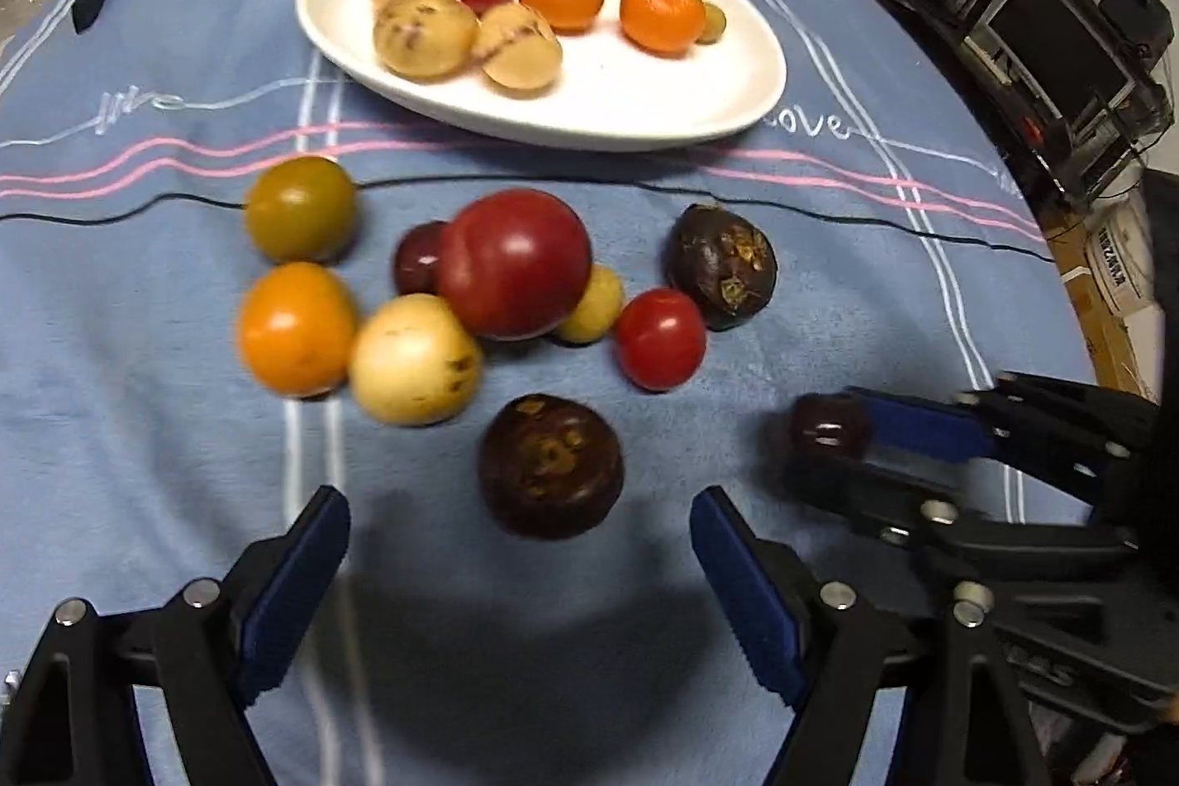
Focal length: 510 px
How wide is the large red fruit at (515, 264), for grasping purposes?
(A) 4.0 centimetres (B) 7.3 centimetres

(A)

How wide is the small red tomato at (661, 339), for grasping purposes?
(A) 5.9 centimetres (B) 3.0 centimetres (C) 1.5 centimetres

(B)

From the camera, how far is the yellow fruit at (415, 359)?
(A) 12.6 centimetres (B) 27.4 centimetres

(A)

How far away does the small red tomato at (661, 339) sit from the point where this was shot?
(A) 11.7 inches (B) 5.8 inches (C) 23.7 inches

(B)

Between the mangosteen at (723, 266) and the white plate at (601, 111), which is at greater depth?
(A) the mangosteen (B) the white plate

(B)

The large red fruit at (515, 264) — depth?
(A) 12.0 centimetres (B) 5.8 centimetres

(A)

